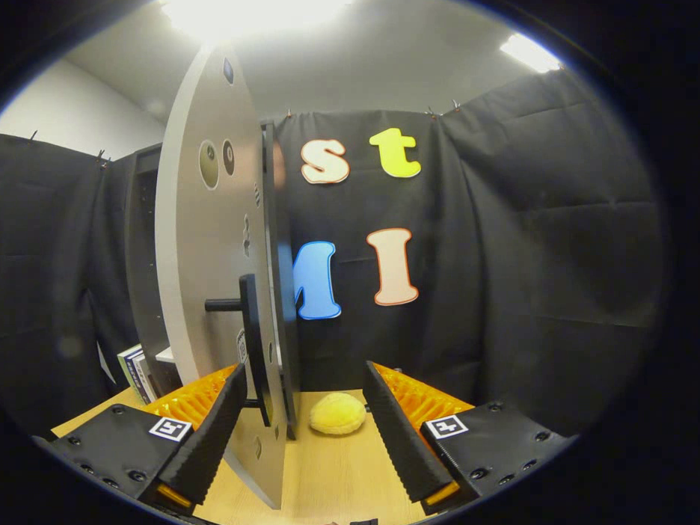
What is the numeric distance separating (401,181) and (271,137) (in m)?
0.524

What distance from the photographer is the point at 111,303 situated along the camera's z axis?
676 mm

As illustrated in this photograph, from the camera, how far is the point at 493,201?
723mm

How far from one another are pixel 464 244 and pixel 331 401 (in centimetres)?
68.7

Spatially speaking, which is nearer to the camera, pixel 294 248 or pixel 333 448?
pixel 333 448

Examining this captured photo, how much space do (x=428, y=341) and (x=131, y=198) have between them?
1.013m

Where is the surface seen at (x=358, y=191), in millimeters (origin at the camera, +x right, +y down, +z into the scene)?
(37, -289, 837)

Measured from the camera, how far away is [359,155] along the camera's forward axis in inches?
33.26

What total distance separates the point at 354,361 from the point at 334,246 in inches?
18.48

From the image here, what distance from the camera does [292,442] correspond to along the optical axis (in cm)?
46.5

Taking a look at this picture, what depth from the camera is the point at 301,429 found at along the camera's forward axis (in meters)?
0.529

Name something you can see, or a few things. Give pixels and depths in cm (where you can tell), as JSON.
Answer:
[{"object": "wooden table", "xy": [340, 470]}, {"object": "yellow shoe", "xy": [337, 413], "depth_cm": 52.2}, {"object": "open shoe cabinet door", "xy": [206, 238]}]

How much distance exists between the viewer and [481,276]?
75.7 centimetres

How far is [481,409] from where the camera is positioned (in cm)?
7.6

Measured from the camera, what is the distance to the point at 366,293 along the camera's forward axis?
817 mm

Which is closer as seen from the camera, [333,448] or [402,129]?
[333,448]

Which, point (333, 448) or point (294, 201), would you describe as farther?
point (294, 201)

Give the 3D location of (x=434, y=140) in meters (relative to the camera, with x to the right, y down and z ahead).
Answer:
(0.354, -0.549, 0.820)
